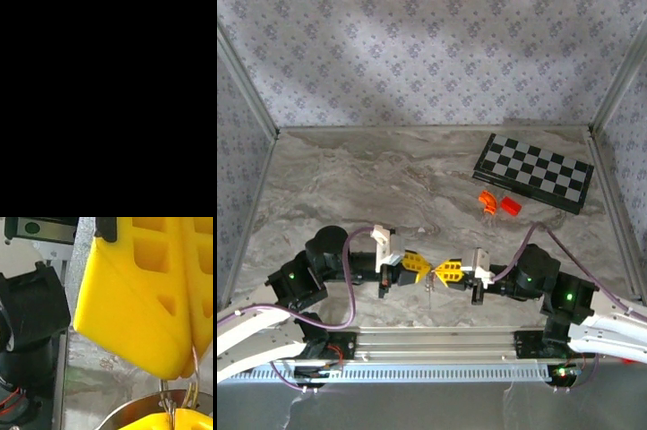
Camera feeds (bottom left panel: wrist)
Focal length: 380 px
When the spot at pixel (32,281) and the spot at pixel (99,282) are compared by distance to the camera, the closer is the spot at pixel (99,282).
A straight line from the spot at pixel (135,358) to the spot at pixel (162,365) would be 9 millimeters long.
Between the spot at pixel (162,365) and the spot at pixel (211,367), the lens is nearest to the spot at pixel (162,365).
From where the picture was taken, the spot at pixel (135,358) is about 105 millimeters away.
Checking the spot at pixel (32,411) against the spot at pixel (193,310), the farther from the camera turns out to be the spot at pixel (32,411).
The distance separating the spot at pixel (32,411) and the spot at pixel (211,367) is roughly 243 millimeters.
